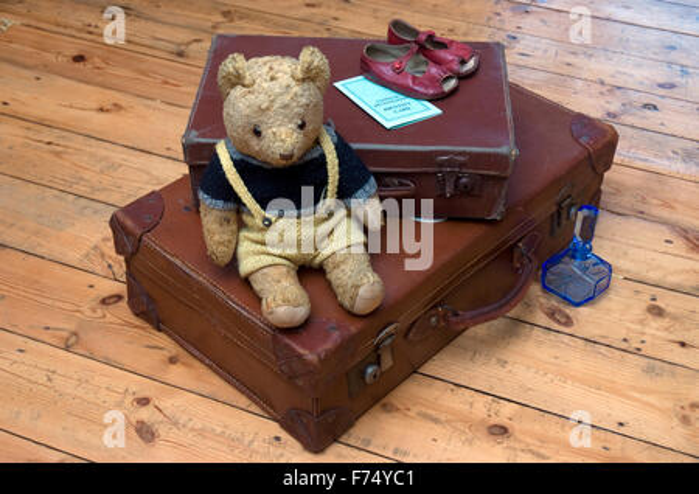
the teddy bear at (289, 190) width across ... 0.2 m
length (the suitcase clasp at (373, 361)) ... 0.1 m
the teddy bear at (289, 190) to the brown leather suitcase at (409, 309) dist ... 0.2 m
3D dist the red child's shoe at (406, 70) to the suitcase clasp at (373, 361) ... 0.4 m
